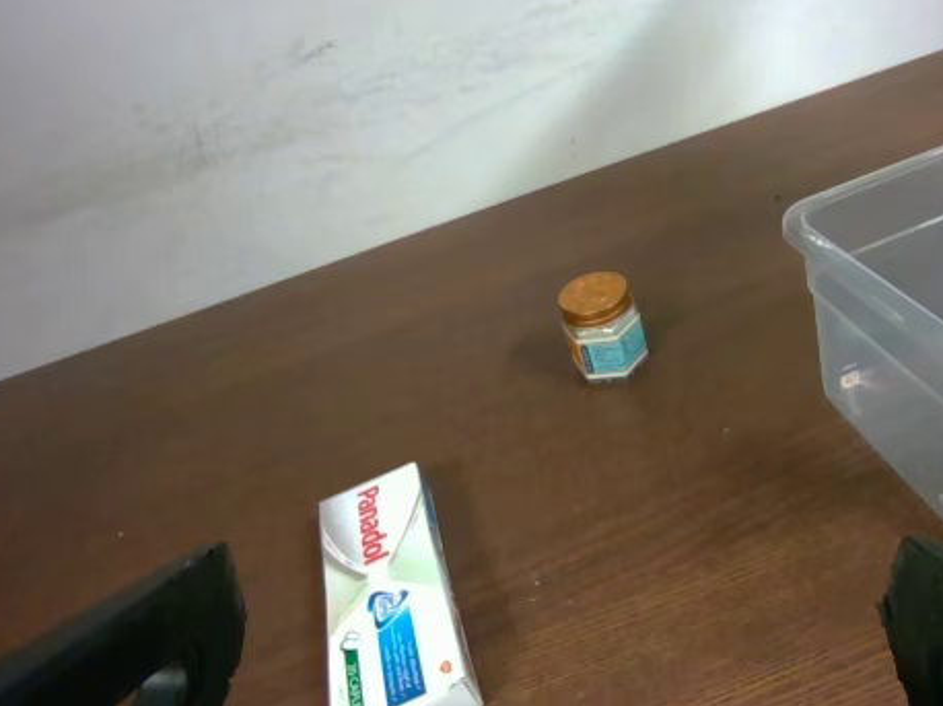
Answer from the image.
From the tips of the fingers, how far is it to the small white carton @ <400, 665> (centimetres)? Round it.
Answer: ~18 cm
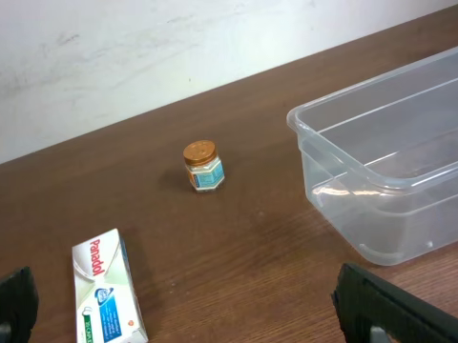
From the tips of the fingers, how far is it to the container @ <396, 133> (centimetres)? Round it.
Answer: ~33 cm
